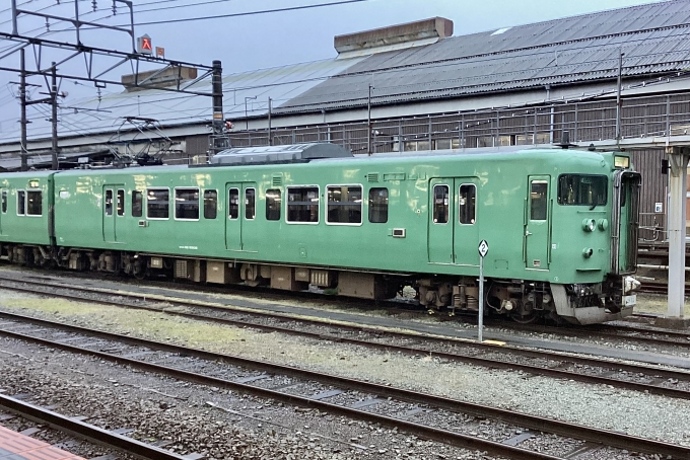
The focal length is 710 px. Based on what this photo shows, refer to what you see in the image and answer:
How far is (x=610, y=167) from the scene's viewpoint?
1290cm

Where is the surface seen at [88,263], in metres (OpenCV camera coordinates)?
(-8.76, 1.16, 24.20)

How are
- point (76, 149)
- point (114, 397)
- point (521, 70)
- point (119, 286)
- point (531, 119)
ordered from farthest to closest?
point (76, 149), point (521, 70), point (531, 119), point (119, 286), point (114, 397)

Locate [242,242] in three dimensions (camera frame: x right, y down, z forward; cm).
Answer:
(-254, 31, 1748)

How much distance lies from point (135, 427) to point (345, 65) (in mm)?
36939

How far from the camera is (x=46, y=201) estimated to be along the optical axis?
23438 mm

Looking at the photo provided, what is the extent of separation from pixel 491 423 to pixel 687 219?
1640cm

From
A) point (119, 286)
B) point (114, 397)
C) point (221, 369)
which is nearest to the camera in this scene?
point (114, 397)

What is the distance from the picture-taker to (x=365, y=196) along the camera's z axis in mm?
14969

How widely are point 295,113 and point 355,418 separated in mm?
27146

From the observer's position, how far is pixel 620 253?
12.9 m

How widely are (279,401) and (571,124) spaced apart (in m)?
18.0

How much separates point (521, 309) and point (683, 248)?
3.59m

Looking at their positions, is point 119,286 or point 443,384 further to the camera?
point 119,286

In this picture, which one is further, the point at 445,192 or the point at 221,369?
the point at 445,192

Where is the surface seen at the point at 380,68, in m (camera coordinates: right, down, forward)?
(1.90, -8.78, 38.41)

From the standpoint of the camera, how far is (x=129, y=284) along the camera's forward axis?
2083cm

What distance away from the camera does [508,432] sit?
7.03m

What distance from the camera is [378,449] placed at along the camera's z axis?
6.54m

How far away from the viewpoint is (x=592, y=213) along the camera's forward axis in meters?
12.6

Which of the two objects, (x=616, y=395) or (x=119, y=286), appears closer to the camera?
(x=616, y=395)

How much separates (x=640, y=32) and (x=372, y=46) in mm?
20360

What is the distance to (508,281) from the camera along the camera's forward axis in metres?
13.1
